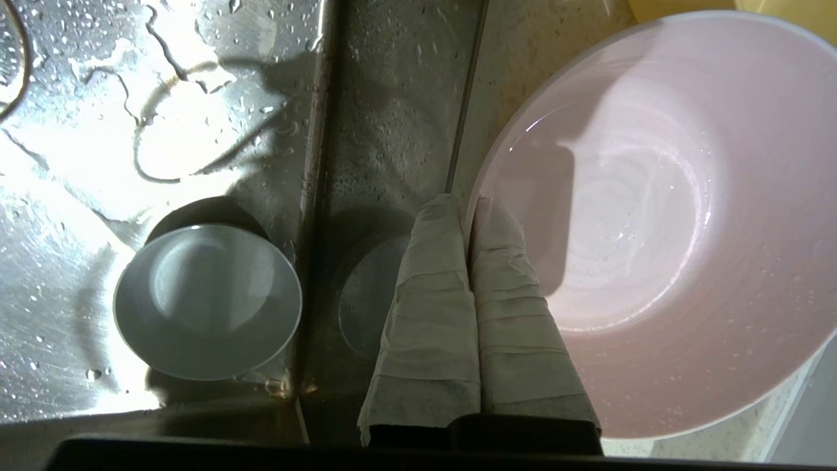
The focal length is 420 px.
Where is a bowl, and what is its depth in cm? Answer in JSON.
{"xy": [207, 299], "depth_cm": 33.5}
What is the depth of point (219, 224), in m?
0.324
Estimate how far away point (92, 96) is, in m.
0.277
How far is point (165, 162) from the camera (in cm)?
30.3
